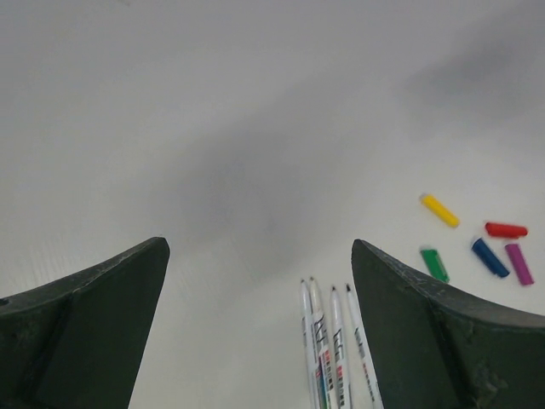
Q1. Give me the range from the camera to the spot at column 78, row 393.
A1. ~83 mm

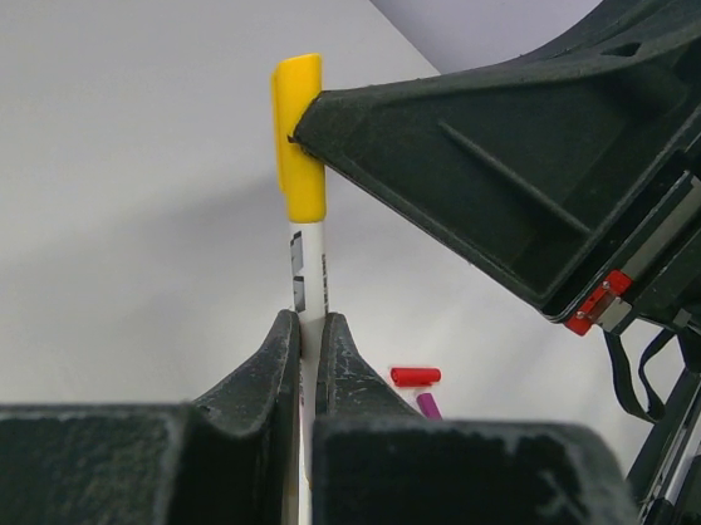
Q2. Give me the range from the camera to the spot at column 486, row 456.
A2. ~33 mm

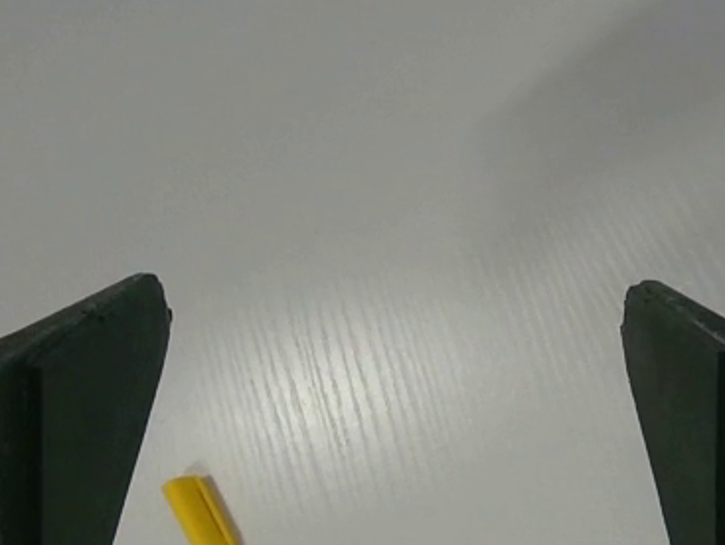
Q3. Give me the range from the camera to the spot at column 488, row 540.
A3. ~250 mm

